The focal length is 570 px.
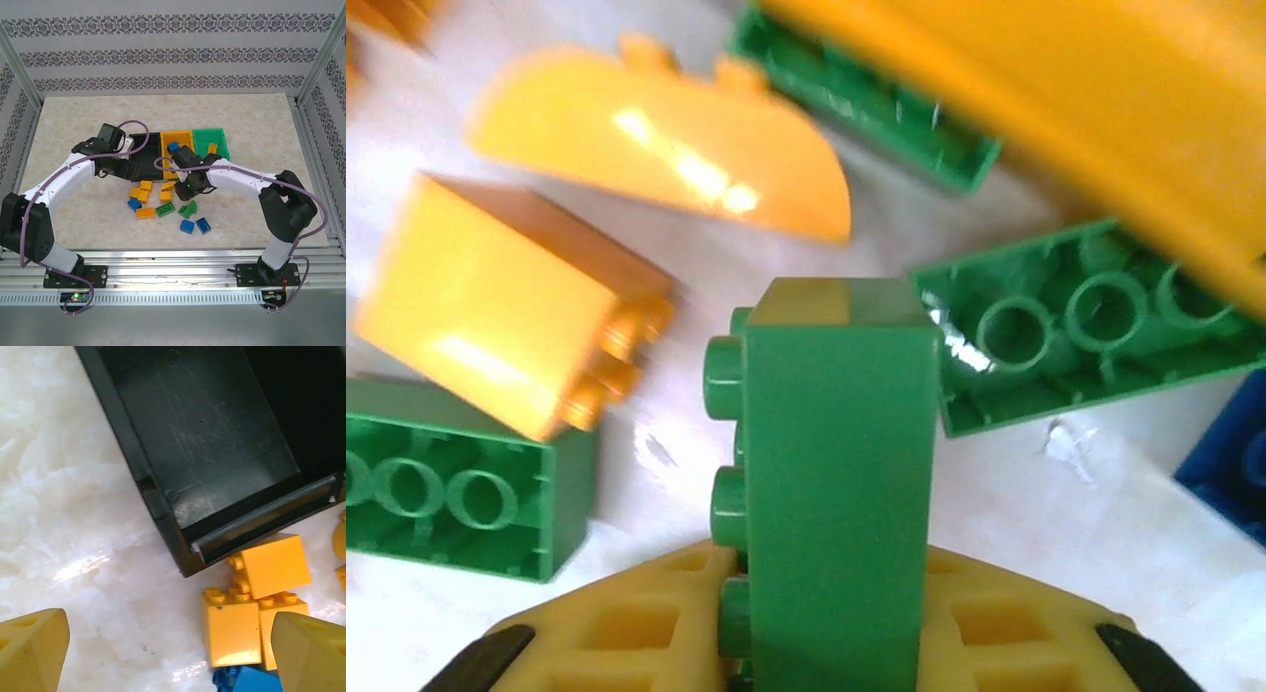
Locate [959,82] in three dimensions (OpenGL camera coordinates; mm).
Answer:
(22, 39, -82)

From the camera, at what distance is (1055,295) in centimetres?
10.1

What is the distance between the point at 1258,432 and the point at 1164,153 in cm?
6.9

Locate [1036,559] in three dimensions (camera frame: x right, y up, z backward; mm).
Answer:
(54, -48, -131)

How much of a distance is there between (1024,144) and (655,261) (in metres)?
0.078

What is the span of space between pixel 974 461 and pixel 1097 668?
7.3cm

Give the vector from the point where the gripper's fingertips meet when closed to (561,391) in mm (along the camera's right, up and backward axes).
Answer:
(-43, 29, -4)

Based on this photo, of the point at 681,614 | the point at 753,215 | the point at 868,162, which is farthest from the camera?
the point at 868,162

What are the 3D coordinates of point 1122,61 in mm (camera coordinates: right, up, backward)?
(41, 38, -73)

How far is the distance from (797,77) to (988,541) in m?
0.107

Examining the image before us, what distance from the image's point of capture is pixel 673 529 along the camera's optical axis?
137 mm

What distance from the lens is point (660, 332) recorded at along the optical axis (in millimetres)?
120

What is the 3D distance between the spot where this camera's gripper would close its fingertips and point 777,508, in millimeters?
45

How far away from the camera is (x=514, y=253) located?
0.308ft

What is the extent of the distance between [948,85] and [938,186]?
0.035 metres

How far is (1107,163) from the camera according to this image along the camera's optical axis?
0.268 feet

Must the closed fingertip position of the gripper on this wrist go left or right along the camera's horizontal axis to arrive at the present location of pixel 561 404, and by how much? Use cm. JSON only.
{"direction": "left", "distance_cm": 4.4}

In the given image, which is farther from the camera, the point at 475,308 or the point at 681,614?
the point at 475,308

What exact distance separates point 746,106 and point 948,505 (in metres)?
0.095

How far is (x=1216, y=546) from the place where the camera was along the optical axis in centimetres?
12.7

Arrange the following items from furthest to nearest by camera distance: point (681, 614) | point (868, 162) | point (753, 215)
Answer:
point (868, 162)
point (753, 215)
point (681, 614)

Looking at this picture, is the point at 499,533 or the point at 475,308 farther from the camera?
the point at 499,533

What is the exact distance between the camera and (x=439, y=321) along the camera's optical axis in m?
0.096

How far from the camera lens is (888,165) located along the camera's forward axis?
0.381 ft

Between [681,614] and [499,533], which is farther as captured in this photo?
[499,533]

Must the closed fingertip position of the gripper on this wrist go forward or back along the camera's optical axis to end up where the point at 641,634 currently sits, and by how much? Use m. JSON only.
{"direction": "back", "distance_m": 0.022}

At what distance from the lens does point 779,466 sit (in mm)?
52
